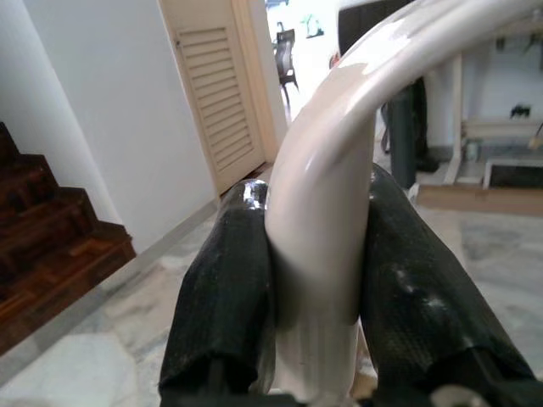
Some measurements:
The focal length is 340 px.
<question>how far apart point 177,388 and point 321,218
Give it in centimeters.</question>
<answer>5cm.</answer>
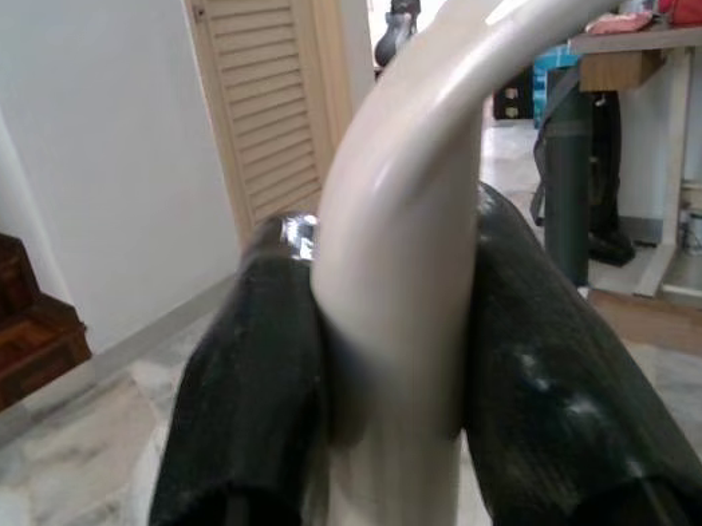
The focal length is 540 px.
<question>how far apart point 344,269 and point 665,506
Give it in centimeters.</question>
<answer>6cm.</answer>
